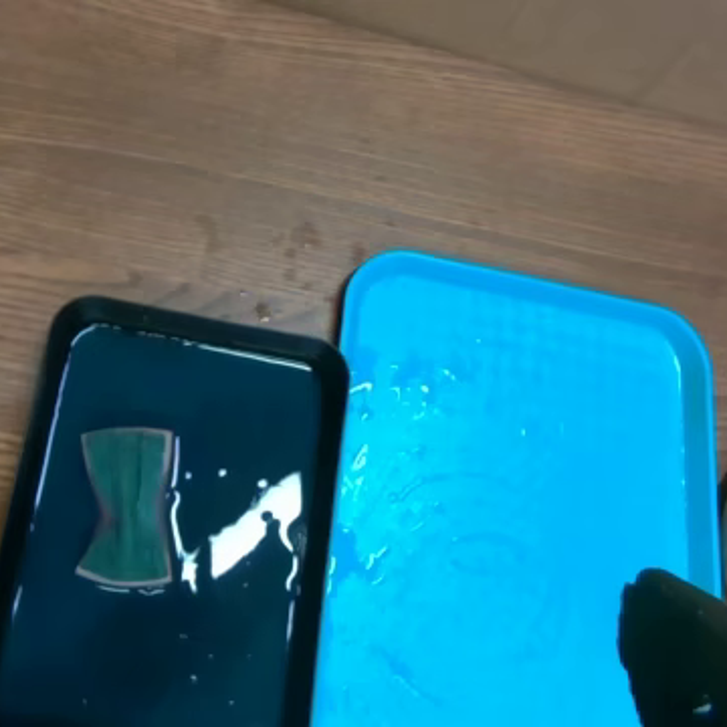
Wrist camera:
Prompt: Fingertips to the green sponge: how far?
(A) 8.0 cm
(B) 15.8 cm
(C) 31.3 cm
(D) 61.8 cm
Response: (C)

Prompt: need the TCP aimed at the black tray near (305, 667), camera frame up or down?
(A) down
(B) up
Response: (A)

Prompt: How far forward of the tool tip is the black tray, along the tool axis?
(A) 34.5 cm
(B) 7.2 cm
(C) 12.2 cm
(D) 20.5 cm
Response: (D)

